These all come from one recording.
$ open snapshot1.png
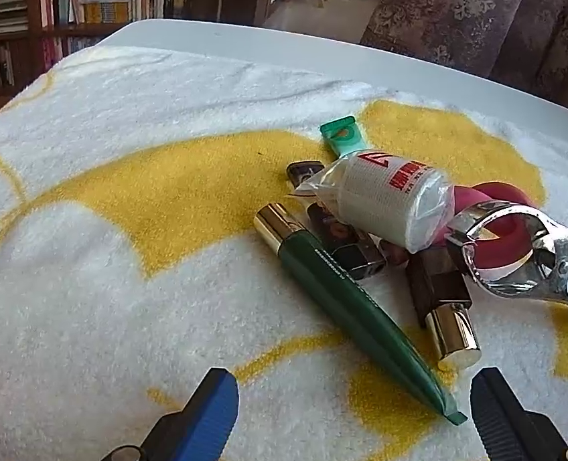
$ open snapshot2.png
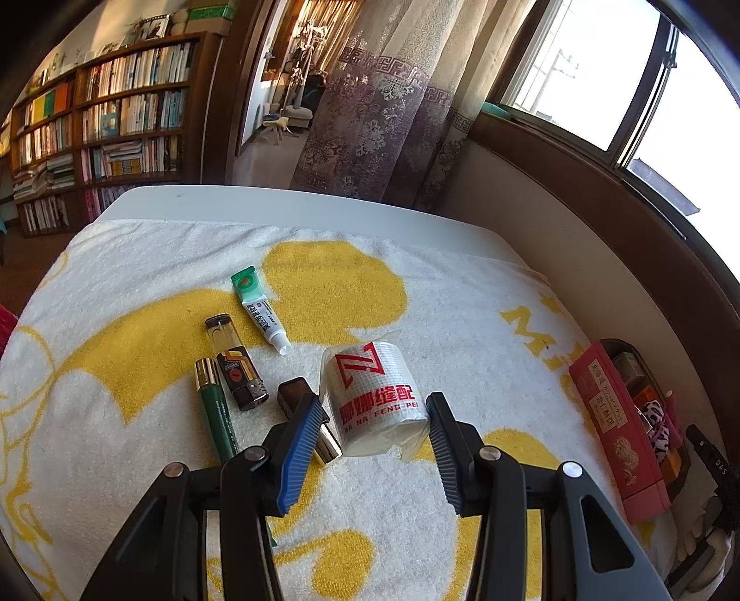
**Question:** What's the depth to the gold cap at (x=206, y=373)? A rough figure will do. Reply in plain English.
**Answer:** About 6 in from the camera.

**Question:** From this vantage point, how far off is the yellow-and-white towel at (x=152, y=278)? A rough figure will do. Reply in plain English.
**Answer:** Estimated at 8 in.

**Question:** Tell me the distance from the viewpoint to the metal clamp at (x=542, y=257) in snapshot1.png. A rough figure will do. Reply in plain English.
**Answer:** Roughly 6 in.

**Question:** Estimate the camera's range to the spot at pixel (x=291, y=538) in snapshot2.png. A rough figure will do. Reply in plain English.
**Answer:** That's 5 in.

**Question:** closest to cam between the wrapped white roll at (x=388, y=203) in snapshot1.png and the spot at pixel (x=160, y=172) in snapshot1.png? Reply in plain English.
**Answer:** The wrapped white roll at (x=388, y=203) in snapshot1.png, I think.

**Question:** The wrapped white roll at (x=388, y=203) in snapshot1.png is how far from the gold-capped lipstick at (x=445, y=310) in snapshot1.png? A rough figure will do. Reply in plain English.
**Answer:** My estimate is 2 in.

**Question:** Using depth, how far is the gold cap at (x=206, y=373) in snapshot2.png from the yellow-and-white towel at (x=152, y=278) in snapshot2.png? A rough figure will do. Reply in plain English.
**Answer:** ~5 in

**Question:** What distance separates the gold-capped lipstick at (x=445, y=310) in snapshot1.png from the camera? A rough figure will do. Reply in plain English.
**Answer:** The camera is 6 in from the gold-capped lipstick at (x=445, y=310) in snapshot1.png.

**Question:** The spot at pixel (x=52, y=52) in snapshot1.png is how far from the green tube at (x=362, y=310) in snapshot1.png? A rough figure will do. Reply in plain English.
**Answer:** My estimate is 76 in.

